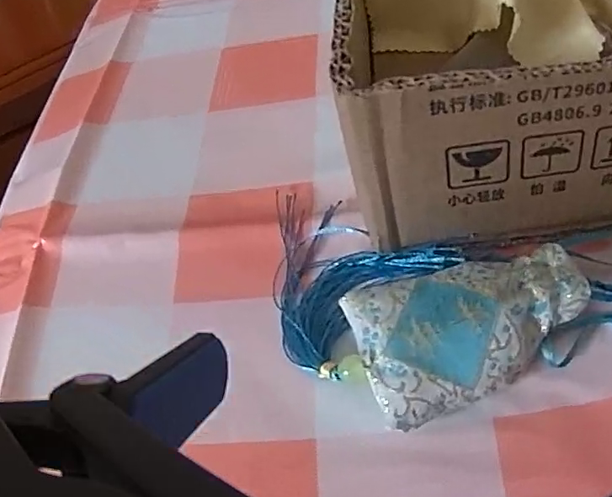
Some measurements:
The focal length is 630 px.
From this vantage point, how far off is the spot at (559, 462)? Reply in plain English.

The estimated depth of the spot at (559, 462) from the camera is 0.172 m.

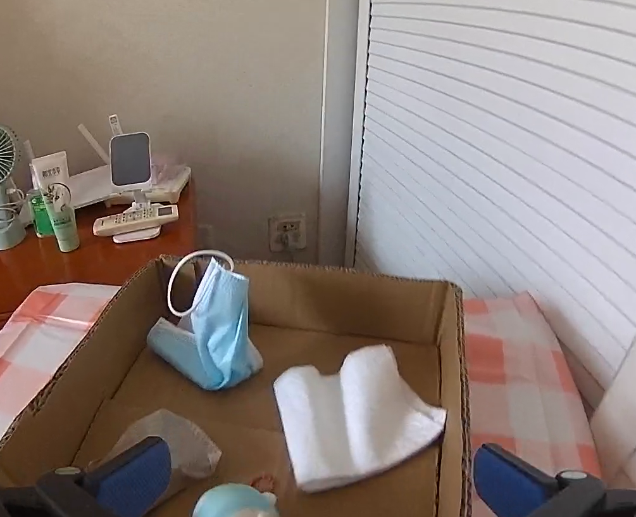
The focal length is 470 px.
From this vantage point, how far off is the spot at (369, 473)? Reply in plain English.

The estimated depth of the spot at (369, 473) from the camera is 0.258 m.

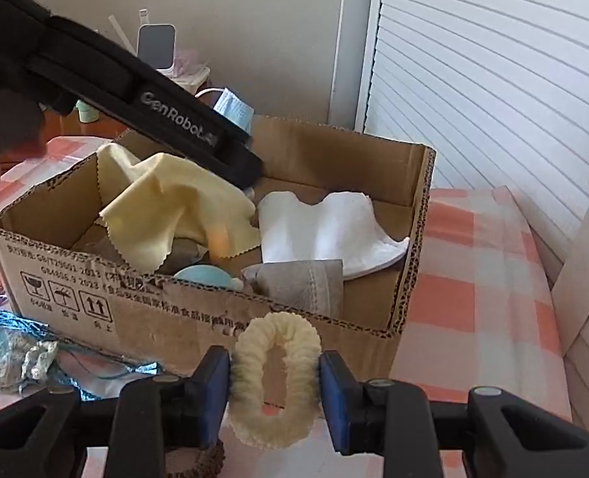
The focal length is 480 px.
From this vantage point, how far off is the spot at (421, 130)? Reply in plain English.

The estimated depth of the spot at (421, 130) from the camera is 0.751 m.

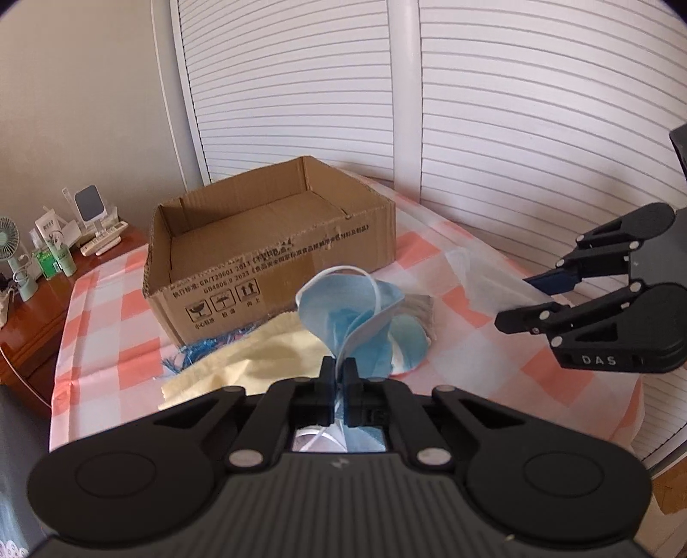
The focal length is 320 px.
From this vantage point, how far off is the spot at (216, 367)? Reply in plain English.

The estimated depth of the spot at (216, 367) from the camera is 0.250 m.

